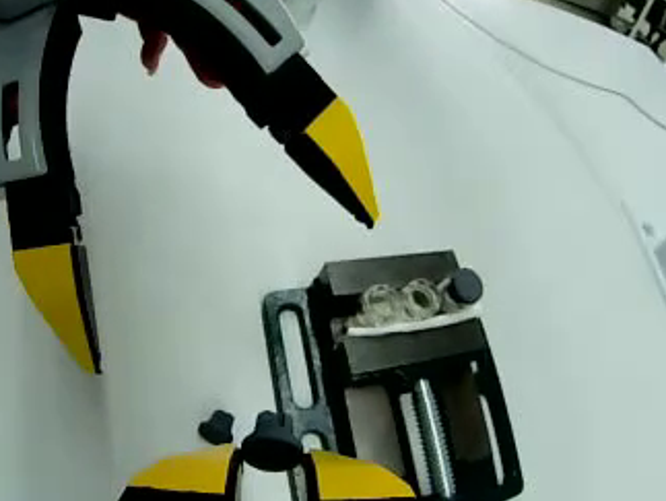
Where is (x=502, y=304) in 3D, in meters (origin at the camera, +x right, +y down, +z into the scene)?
(0.120, 0.038, 0.292)

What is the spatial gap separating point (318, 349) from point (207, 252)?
9.0 cm

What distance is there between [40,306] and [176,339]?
0.116 metres

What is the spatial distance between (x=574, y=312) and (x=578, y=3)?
3.791 m

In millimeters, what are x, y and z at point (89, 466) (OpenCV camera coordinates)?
(-120, 115, 180)

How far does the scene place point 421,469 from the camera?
0.685 feet

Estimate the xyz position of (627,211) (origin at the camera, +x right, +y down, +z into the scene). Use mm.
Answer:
(320, -38, 392)

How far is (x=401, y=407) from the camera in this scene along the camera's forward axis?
0.757 ft

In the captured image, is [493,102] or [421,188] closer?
[421,188]

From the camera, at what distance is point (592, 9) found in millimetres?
2886

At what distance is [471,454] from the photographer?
0.684ft

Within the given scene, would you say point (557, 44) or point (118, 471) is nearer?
point (118, 471)

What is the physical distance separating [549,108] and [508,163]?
149mm

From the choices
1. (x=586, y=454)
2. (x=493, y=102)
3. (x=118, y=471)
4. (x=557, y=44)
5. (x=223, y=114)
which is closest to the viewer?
(x=118, y=471)

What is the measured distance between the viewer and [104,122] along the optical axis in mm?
293

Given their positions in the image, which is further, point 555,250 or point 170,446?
point 555,250

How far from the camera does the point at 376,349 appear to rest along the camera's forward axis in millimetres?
206

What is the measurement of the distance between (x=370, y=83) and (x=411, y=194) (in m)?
0.130

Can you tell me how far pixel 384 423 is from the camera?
0.682 ft

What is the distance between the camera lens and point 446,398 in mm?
220

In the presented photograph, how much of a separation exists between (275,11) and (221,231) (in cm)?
15.8

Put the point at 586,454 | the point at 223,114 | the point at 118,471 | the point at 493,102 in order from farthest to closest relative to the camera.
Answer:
1. the point at 493,102
2. the point at 223,114
3. the point at 586,454
4. the point at 118,471

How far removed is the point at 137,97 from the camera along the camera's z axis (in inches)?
12.34
